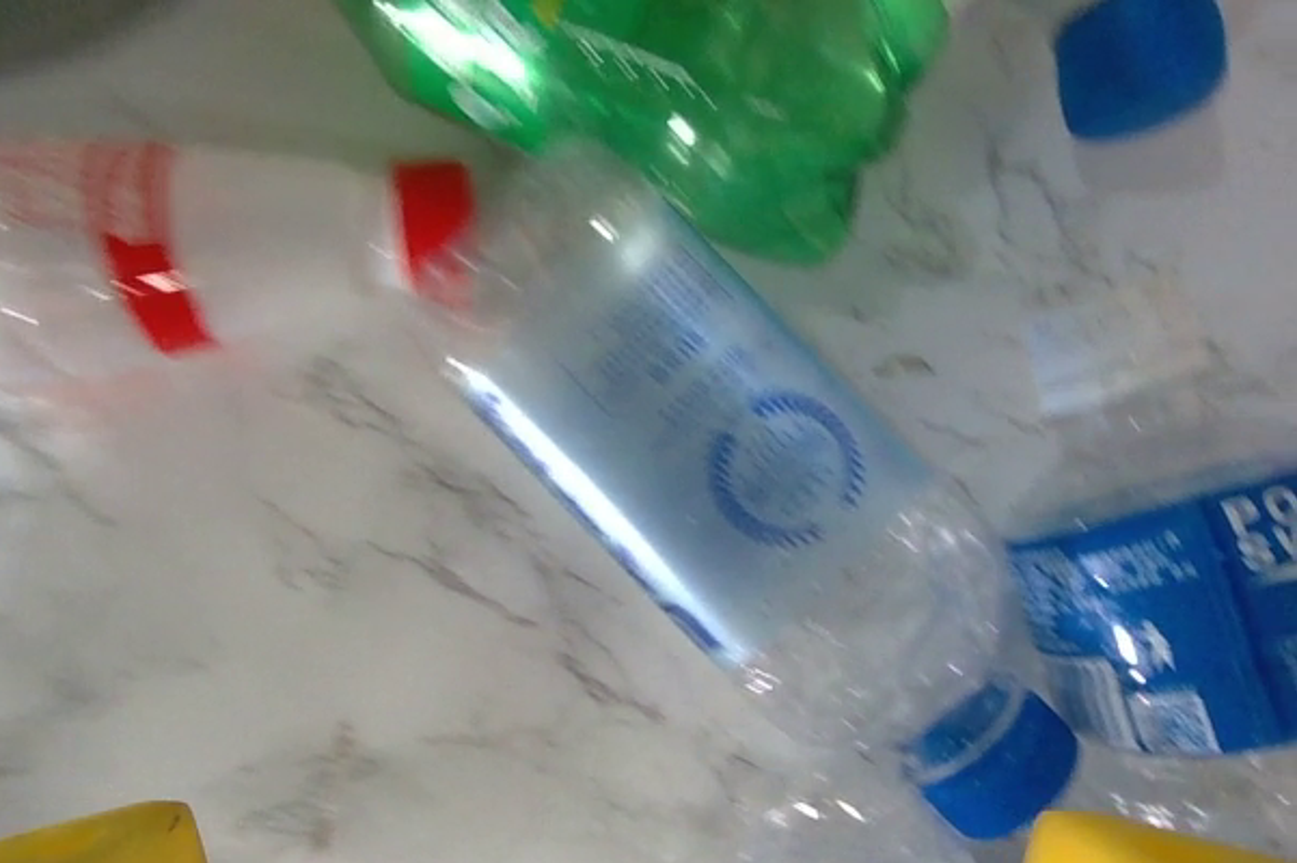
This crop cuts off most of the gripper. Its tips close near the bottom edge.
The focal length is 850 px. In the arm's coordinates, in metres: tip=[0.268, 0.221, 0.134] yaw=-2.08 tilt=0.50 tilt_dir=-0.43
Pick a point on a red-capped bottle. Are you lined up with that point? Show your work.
Red-capped bottle: pixel (203, 240)
Going straight down, the gripper lands at: (639, 705)
Offset right in the image ≈ -0.091 m
Offset up in the image ≈ 0.102 m
Image right, in the arm's axes = (cos(yaw), sin(yaw)) = (cos(-2.08), sin(-2.08)) = (-0.487, -0.873)
Image up, in the arm's axes = (-sin(yaw), cos(yaw)) = (0.873, -0.487)
Move = offset right × image right + offset up × image up = -0.091 × (-0.487, -0.873) + 0.102 × (0.873, -0.487) = (0.133, 0.030) m
New position = tip + move = (0.268, 0.221) + (0.133, 0.030) = (0.401, 0.251) m
Distance to move = √(0.133² + 0.030²) = 0.136 m
Lined up (within 0.02 m)? 0.136 ≥ 0.02, so no
